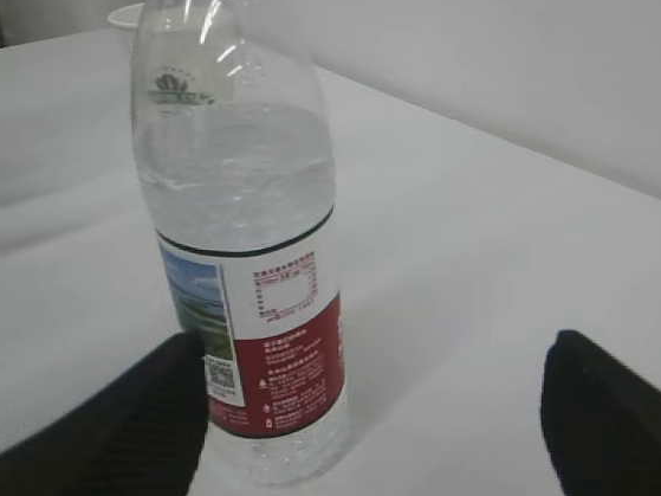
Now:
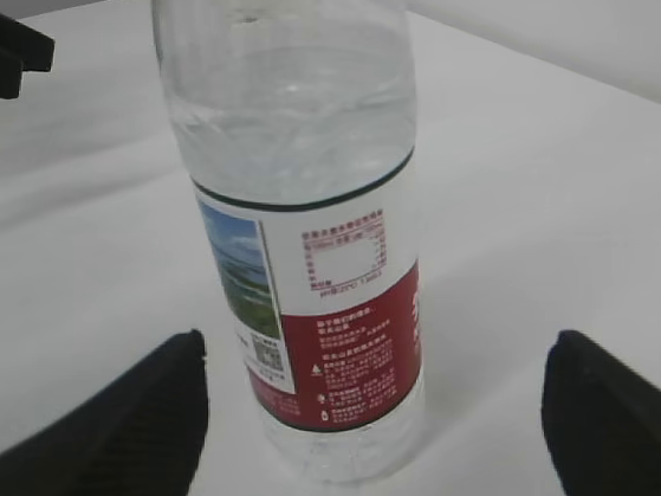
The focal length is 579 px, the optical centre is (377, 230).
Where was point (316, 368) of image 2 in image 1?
[262, 382]
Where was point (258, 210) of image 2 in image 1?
[217, 256]
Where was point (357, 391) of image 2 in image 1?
[296, 399]
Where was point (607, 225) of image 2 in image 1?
[488, 252]
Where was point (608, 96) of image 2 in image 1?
[485, 142]
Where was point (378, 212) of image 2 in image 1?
[311, 253]
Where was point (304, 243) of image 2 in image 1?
[255, 280]
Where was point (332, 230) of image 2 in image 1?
[277, 269]
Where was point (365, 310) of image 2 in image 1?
[302, 331]
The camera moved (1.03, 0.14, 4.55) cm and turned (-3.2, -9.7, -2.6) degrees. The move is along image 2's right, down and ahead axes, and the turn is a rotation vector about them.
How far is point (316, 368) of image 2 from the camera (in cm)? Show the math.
Same point in image 1: (262, 382)
Lens distortion: small
Without the rotation = (262, 382) rotated by (3.2, 9.7, 2.6) degrees = (356, 342)
Shift in x = 356 - 316 = 40 px
Pixels from centre = 356 - 377 = -21 px
Depth = (focal length × move right - pixels from centre × move ahead) / shift = (579 × 1.03 - (-21) × 4.55) / 40 = (596.37 - (-95.55)) / 40 = 691.92 / 40 = 17.3 cm
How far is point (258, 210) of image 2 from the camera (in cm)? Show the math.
Same point in image 1: (217, 256)
Lens distortion: small
Without the rotation = (217, 256) rotated by (3.2, 9.7, 2.6) degrees = (319, 218)
Shift in x = 319 - 258 = 61 px
Pixels from centre = 319 - 377 = -58 px
Depth = (focal length × move right - pixels from centre × move ahead) / shift = (579 × 1.03 - (-58) × 4.55) / 61 = (596.37 - (-263.9)) / 61 = 860.27 / 61 = 14.1 cm
